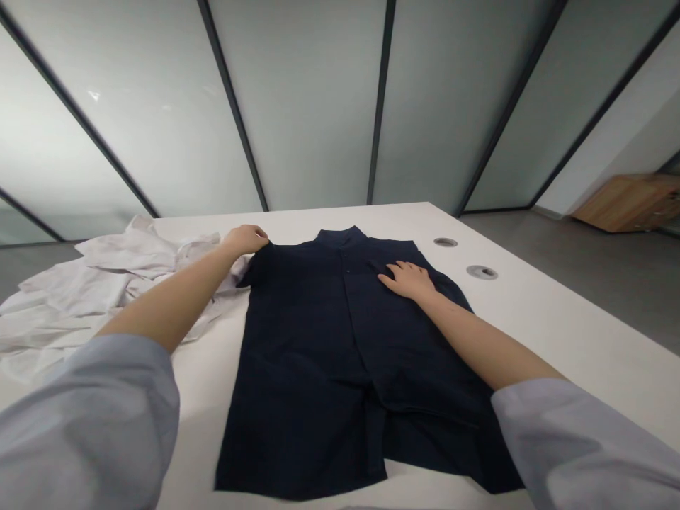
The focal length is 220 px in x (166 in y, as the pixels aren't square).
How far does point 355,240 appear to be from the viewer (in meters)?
0.68

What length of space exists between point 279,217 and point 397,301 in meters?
0.63

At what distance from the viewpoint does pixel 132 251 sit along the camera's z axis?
0.45 meters

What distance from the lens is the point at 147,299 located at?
0.23 m

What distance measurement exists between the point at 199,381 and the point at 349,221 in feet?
2.25

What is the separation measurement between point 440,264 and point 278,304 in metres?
0.43

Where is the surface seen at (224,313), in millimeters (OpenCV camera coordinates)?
(-242, 162, 447)

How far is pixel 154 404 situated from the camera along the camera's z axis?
0.18 m

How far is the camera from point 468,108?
5.309 feet

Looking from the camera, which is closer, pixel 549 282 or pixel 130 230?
pixel 130 230

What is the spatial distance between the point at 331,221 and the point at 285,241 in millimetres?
208

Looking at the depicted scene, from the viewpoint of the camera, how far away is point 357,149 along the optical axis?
5.792 feet

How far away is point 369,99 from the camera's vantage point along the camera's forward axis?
150.8cm

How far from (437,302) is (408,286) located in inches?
2.77

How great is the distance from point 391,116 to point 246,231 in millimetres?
1838

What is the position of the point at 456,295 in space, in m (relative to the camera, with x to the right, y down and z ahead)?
(0.251, 0.116, 0.488)

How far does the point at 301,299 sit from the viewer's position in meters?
0.47

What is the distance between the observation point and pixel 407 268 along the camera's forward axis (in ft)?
1.76

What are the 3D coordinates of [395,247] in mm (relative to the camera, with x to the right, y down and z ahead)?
(160, -28, 649)
